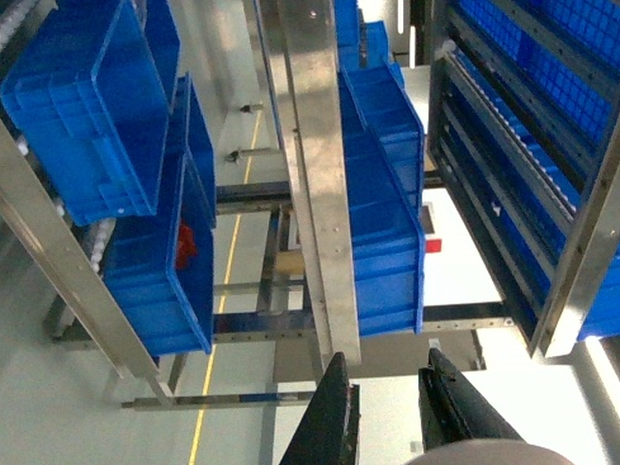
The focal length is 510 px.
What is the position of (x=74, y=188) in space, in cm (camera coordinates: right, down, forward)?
(-45.9, -8.6, 102.0)

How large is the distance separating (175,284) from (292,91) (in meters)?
0.573

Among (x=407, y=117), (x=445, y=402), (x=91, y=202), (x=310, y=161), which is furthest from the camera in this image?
(x=407, y=117)

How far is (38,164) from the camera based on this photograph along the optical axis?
98.6cm

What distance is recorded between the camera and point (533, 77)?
47.36 inches

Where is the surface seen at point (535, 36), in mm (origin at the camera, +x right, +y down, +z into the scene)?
(491, -428, 1093)

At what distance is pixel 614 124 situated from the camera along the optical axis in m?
0.815

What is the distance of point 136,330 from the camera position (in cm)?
130.7

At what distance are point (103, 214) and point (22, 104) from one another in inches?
9.88

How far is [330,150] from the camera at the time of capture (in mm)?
863

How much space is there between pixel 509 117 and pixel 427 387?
1.469 m

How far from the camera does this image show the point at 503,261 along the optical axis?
1.510 metres

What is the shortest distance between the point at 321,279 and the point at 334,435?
98.4 centimetres

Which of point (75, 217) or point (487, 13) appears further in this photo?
point (487, 13)

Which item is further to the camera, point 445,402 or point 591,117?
point 591,117

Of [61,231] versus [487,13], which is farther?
[487,13]

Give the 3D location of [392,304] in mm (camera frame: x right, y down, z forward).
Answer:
(193, 169, 1178)

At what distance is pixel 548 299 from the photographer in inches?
46.71

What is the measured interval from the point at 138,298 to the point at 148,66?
1.927ft

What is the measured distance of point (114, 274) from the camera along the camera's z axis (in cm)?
119.0

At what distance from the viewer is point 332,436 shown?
76 mm

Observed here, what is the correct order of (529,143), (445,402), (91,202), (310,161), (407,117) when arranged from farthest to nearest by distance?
(407,117) > (529,143) > (91,202) > (310,161) > (445,402)

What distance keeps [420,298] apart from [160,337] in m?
0.677
